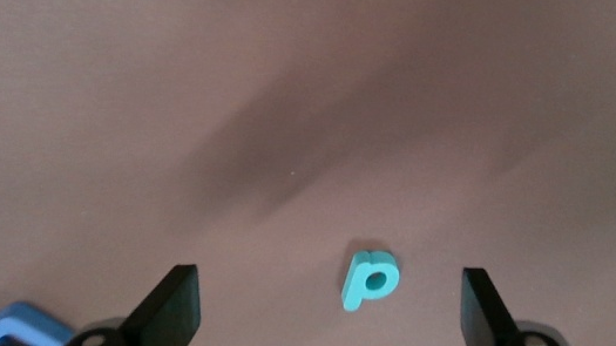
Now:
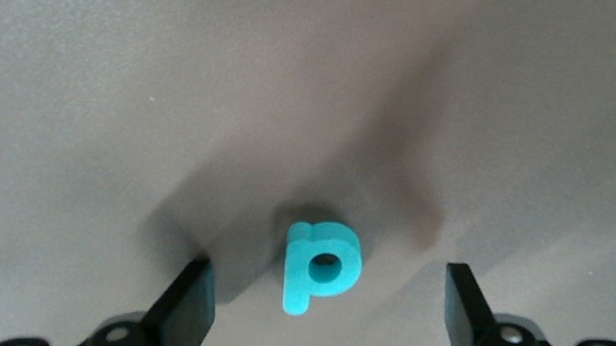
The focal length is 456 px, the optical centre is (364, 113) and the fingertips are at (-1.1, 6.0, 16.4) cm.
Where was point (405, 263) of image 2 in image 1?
[431, 274]
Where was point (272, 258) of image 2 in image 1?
[339, 273]
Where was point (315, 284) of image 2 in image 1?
[367, 291]
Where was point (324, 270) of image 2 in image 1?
[375, 282]
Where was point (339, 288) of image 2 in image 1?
[382, 293]
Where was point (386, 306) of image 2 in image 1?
[416, 307]
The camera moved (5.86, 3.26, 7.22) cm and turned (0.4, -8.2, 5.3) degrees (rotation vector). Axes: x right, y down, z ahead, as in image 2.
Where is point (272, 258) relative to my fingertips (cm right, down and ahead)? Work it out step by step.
Match in image 1: (339, 273)
Lens distortion: small
Corrected for the turn = (339, 273) rotated by (-0.4, 8.2, -5.3) degrees = (420, 276)
Shift in x = 420 − 272 = 148 px
Pixels from centre = 420 − 364 = 56 px
Depth = (focal length × move right − pixels from centre × move ahead) ÷ shift = (456 × 5.86 − 56 × 7.22) ÷ 148 = (2672.16 − 404.32) ÷ 148 = 2267.84 ÷ 148 = 15.3 cm
Right of the camera = (x − centre x) × depth ÷ focal length = (272 − 364) × 15.3 ÷ 456 = -3.1 cm
Down from the camera = (y − centre y) × depth ÷ focal length = (258 − 113) × 15.3 ÷ 456 = 4.9 cm
Offset = (right, down, depth) − fingertips = (-3.1, 4.9, 15.3) − (-1.1, 6.0, 16.4) = (-2.0, -1.1, -1.1) cm
Between the fingers? maybe
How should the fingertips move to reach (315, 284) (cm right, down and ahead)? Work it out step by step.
Match in image 1: (367, 291)
Lens distortion: small
Corrected for the turn = (367, 291) rotated by (-0.4, 8.2, -5.3) degrees = (450, 293)
Shift in x = 450 − 315 = 135 px
Pixels from centre = 450 − 364 = 86 px
Depth = (focal length × move right − pixels from centre × move ahead) ÷ shift = (456 × 5.86 − 86 × 7.22) ÷ 135 = (2672.16 − 620.92) ÷ 135 = 2051.24 ÷ 135 = 15.2 cm
Right of the camera = (x − centre x) × depth ÷ focal length = (315 − 364) × 15.2 ÷ 456 = -1.6 cm
Down from the camera = (y − centre y) × depth ÷ focal length = (284 − 113) × 15.2 ÷ 456 = 5.7 cm
Offset = (right, down, depth) − fingertips = (-1.6, 5.7, 15.2) − (-1.1, 6.0, 16.4) = (-0.5, -0.3, -1.2) cm
Between the fingers? yes
